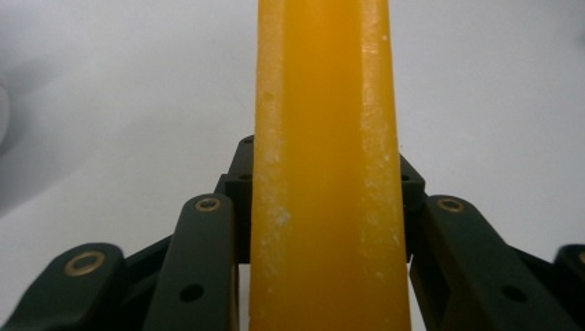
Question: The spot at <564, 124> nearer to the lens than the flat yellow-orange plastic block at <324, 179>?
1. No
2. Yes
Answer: 1.

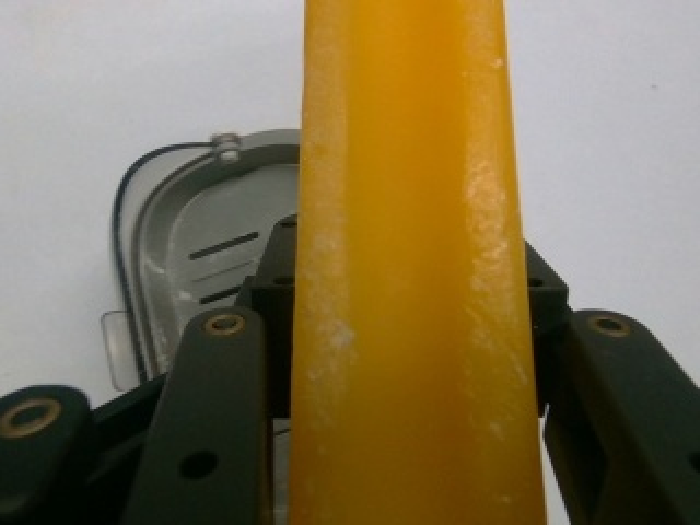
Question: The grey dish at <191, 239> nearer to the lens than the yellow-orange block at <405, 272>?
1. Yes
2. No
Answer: 2.

